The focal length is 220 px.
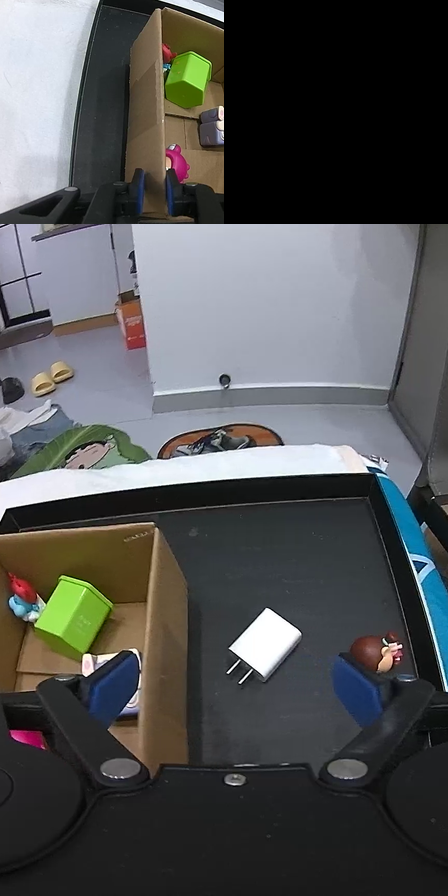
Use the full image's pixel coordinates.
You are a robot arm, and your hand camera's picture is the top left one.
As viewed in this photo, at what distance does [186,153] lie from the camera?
24.9 cm

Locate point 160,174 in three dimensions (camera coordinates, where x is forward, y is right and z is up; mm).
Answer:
(137, 31, -41)

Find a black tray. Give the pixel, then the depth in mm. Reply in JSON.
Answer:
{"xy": [101, 101], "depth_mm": 264}

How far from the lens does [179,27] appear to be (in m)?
0.231

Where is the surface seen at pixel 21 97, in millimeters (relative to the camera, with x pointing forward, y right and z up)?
(246, -106, 17)

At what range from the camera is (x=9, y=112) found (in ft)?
0.775

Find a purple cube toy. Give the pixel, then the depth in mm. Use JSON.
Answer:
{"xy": [223, 126], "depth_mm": 232}

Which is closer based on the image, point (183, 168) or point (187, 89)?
point (183, 168)

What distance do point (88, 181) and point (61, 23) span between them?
0.218 meters

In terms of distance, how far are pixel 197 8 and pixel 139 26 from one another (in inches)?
6.10

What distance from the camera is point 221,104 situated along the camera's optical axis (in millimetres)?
295

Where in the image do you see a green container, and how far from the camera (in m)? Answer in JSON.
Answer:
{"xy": [187, 80], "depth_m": 0.236}

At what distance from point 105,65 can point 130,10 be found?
5.02 inches

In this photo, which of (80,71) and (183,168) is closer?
(183,168)

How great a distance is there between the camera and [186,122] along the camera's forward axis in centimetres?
27.0

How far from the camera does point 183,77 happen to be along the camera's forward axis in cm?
23.8

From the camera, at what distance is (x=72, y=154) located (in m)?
0.214

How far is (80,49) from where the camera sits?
290 millimetres

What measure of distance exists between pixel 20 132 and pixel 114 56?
0.510ft

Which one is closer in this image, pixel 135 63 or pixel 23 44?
pixel 135 63
